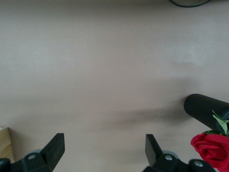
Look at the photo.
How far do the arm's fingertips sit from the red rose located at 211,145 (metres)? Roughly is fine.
0.18 m
